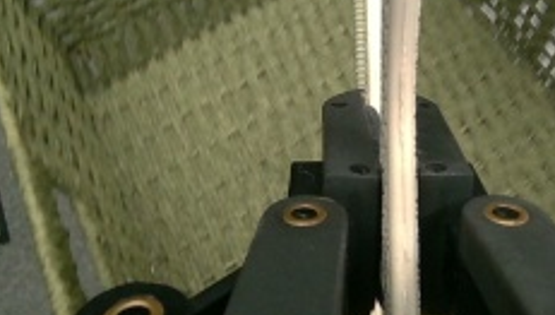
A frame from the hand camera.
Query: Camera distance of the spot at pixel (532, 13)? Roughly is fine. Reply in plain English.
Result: Seen from the camera, the spot at pixel (532, 13) lies at a depth of 27 cm.
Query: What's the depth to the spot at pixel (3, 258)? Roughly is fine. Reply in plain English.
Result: The camera's distance to the spot at pixel (3, 258) comes out to 99 cm.
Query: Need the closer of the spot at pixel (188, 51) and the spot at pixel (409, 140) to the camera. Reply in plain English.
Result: Of the spot at pixel (188, 51) and the spot at pixel (409, 140), the shallower in depth is the spot at pixel (409, 140).
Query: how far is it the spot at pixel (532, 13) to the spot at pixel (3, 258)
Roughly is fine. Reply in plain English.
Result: Going straight from the spot at pixel (532, 13) to the spot at pixel (3, 258) covers 98 cm.
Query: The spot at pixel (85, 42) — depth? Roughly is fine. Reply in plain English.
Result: The range from the camera to the spot at pixel (85, 42) is 36 cm.
